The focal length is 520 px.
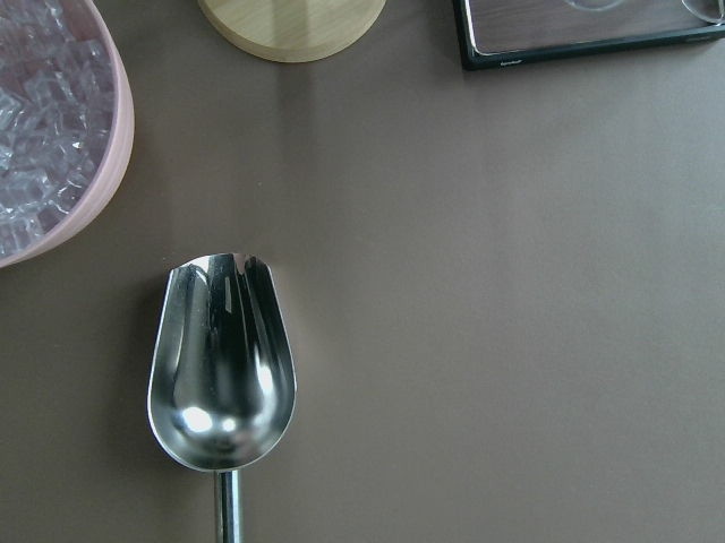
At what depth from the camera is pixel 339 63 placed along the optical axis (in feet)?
1.303

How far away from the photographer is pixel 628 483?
1.292 feet

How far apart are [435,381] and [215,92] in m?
0.273

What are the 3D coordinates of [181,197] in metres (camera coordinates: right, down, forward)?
(-0.135, -0.054, 0.390)

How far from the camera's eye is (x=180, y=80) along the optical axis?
1.288 ft

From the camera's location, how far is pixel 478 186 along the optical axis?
15.64 inches

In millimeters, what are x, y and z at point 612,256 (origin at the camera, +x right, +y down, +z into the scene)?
(189, -10, 399)

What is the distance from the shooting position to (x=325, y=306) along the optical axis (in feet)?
1.282

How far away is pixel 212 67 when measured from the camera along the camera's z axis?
394 millimetres

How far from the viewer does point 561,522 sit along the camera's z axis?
391 mm

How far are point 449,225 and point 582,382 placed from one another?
0.511ft

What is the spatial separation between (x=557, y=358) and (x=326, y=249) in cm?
19.2

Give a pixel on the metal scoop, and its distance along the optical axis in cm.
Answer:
[221,363], 36.1 cm

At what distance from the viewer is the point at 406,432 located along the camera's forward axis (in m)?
0.390

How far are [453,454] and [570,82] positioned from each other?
0.975 feet
